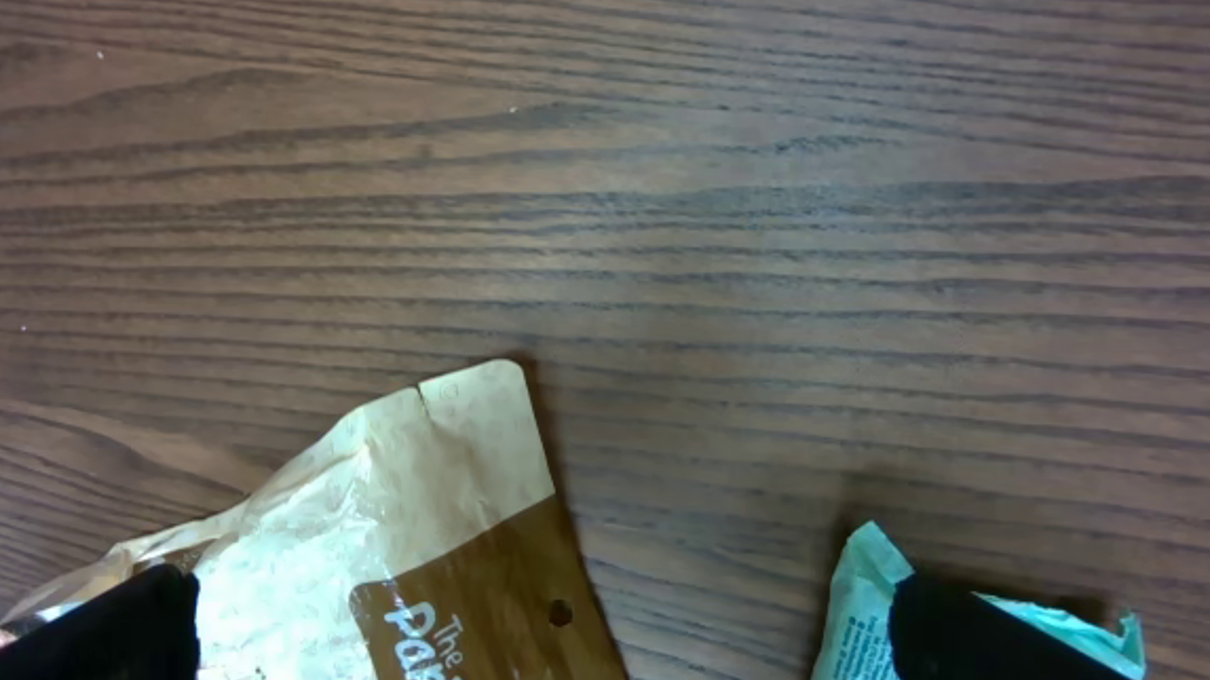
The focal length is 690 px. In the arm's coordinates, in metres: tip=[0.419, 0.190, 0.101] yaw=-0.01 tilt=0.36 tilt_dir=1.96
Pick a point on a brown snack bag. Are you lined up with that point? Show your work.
Brown snack bag: pixel (448, 564)
Where the gripper would land: (619, 440)
Error right in the image ≈ -0.043 m
Error up in the image ≈ -0.029 m
Image right, in the arm's axes = (cos(yaw), sin(yaw)) = (cos(-0.01), sin(-0.01)) = (1.000, -0.010)
Image up, in the arm's axes = (-sin(yaw), cos(yaw)) = (0.010, 1.000)
Move = error right × image right + error up × image up = -0.043 × (1.000, -0.010) + (-0.029) × (0.010, 1.000) = (-0.043, -0.029) m
Goal = tip + move = (0.419, 0.190) + (-0.043, -0.029) = (0.376, 0.161) m
Distance to move = √((-0.043)² + (-0.029)²) = 0.052 m
Lined up (within 0.02 m)? 0.052 ≥ 0.02, so no
